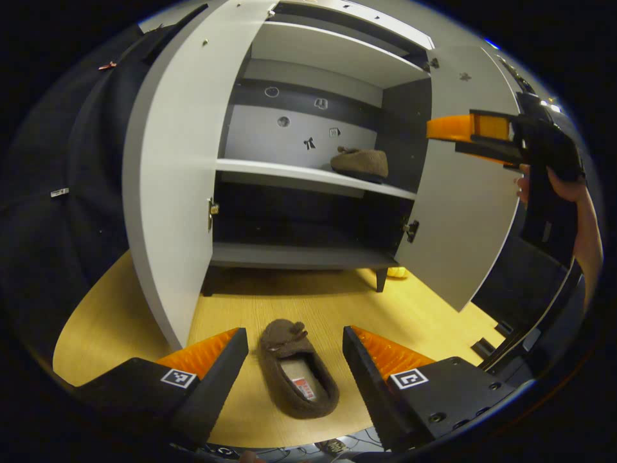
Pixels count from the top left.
Question: Can you see whether the spot at pixel (x=141, y=222) or the spot at pixel (x=184, y=138) is farther from the camera?
Answer: The spot at pixel (x=184, y=138).

Question: Estimate the camera's range to the spot at pixel (x=409, y=146).
Answer: 49.1 centimetres.

Question: Need the farther of the spot at pixel (x=306, y=278) and the spot at pixel (x=385, y=335) from the camera.
Answer: The spot at pixel (x=306, y=278).

Question: how far away is the spot at pixel (x=275, y=281) from the camera in this shot
Answer: 52.2 centimetres.

Question: How far is the spot at pixel (x=385, y=335) to the spot at pixel (x=275, y=281)?
Answer: 31.9 centimetres.

Question: Measure the spot at pixel (x=409, y=146) to the spot at pixel (x=306, y=278), straight line.
Answer: 52.1 centimetres.

